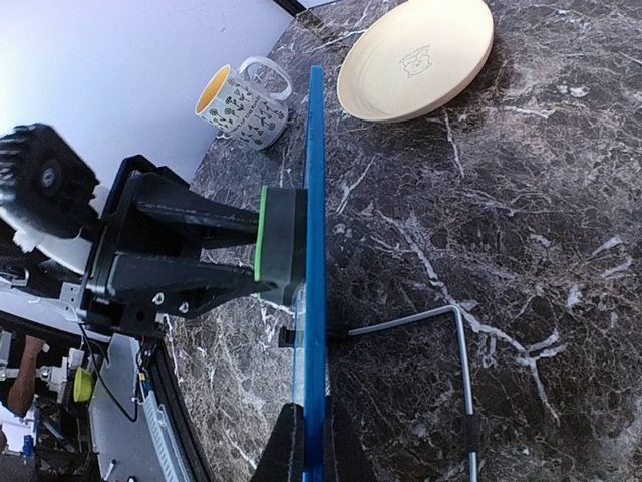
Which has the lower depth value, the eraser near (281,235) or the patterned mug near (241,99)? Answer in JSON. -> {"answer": "eraser"}
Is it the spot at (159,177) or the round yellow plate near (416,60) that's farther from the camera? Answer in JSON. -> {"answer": "round yellow plate near (416,60)"}
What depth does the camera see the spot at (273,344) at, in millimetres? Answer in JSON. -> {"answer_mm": 353}
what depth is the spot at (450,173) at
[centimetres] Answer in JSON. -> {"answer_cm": 27.1}
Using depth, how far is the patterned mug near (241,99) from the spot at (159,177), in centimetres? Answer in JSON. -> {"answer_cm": 31.3}
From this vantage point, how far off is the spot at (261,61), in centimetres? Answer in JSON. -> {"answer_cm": 42.8}
